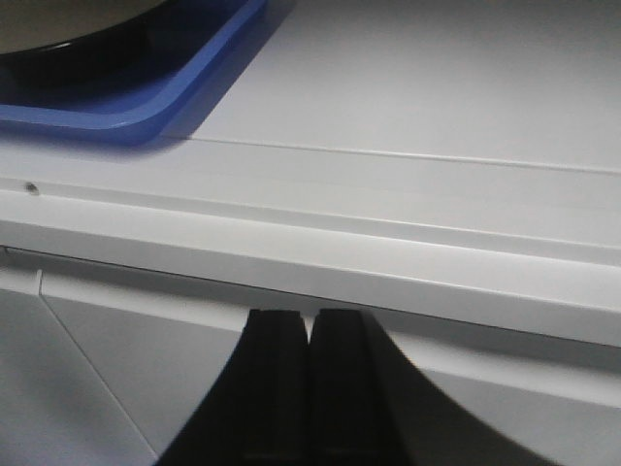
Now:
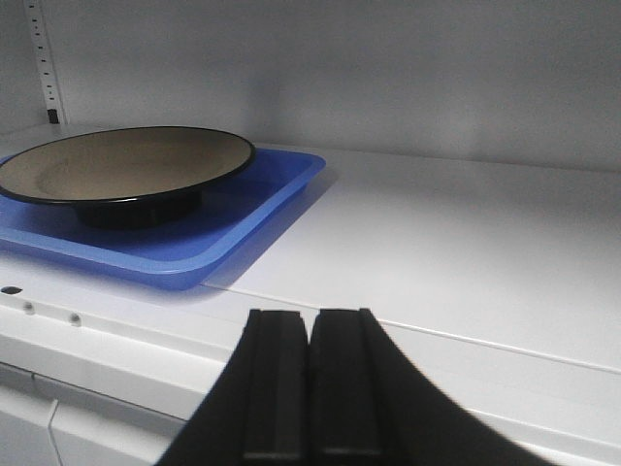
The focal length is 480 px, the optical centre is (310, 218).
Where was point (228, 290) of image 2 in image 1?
[191, 139]
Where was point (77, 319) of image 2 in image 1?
[33, 188]
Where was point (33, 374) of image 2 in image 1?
[5, 247]
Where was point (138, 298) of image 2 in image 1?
[96, 158]
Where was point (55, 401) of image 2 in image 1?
[39, 271]
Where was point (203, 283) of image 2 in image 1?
[162, 134]
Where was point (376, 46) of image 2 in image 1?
out of view
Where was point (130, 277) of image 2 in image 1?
[81, 136]
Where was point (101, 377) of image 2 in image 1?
[75, 244]
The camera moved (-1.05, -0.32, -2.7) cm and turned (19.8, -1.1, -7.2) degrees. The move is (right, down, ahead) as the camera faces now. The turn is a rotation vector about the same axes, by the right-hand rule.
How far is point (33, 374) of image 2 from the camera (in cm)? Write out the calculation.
Same point in image 1: (5, 247)
Lens distortion: small
With the camera's turn undone = (5, 247) rotated by (-19.8, 1.1, 7.2) degrees = (-15, 380)
Parallax in x = -15 - 33 = -48 px
Pixels from centre = -15 - 310 = -325 px
Depth = (focal length × move right - pixels from centre × move ahead) / parallax = (480 × (-1.05) - (-325) × (-2.7)) / (-48) = (-504 - 877.5) / (-48) = -1381.5 / (-48) = 28.8 cm
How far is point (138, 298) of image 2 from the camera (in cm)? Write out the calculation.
Same point in image 1: (96, 158)
Lens distortion: small
With the camera's turn undone = (96, 158) rotated by (-19.8, 1.1, 7.2) degrees = (104, 299)
Parallax in x = 104 - 138 = -34 px
Pixels from centre = 104 - 310 = -206 px
Depth = (focal length × move right - pixels from centre × move ahead) / parallax = (480 × (-1.05) - (-206) × (-2.7)) / (-34) = (-504 - 556.2) / (-34) = -1060.2 / (-34) = 31.2 cm
